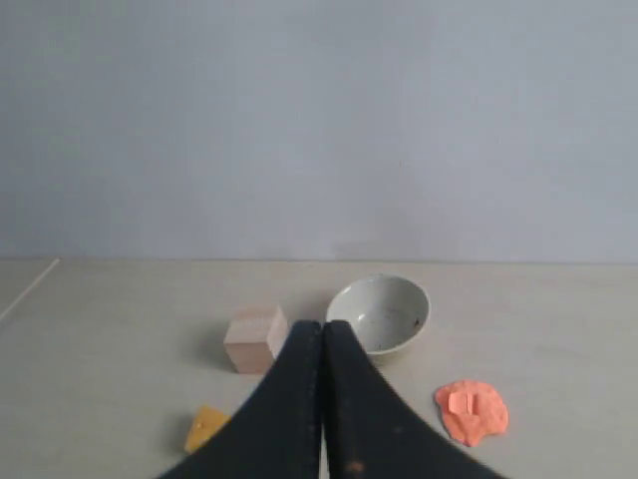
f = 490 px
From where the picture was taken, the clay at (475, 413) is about 51 centimeters away.
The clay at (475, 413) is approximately 6 centimeters in width.
